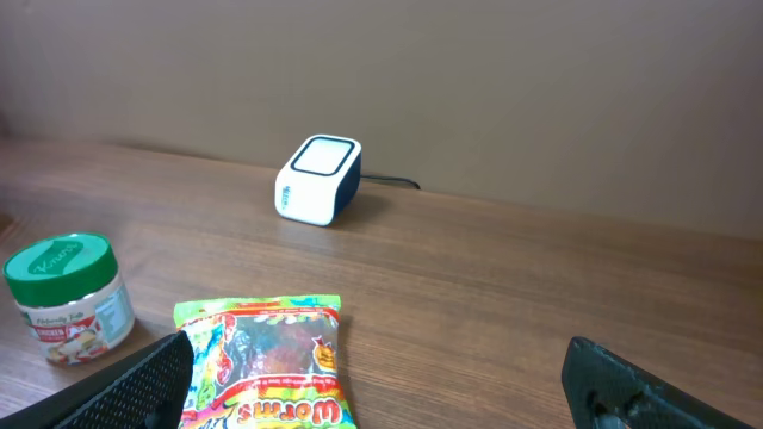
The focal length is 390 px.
The camera defines the axes x right, y down, z forward. What's the position of the green-lidded jar relative to it in mm? Answer: (-224, 42, 271)
If the gripper's fingertips are the origin and the axes are the camera's (x right, y down, z forward), what are the white barcode scanner's coordinates in mm? Answer: (-76, -82, 408)
